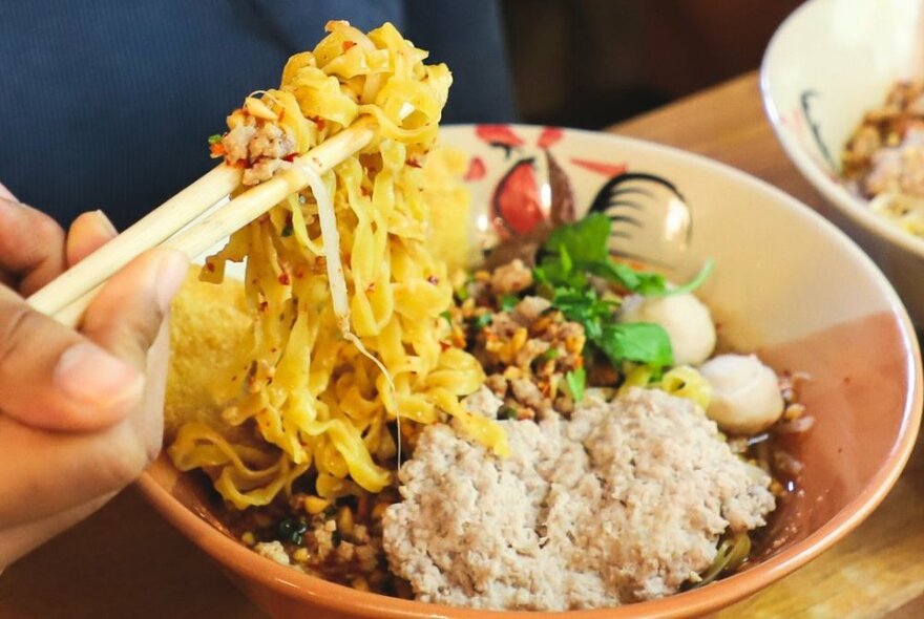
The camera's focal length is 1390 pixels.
Any idea how wide the white fish ball near <676, 323> is, in centimeters? Number only.
Answer: 2.5
Any idea how wide the egg noodle near <340, 286> is, in centimeters? Number only.
Answer: 5.5
Any idea how wide the green herb garnish near <596, 310> is, in centimeters? Number only.
Answer: 3.9
Depth of the white fish ball near <676, 323> from the viewer, in centimeters? Number only.
Answer: 35.1
Which is nearest the camera out of the egg noodle near <340, 286> and the green herb garnish near <596, 310>?
Answer: egg noodle
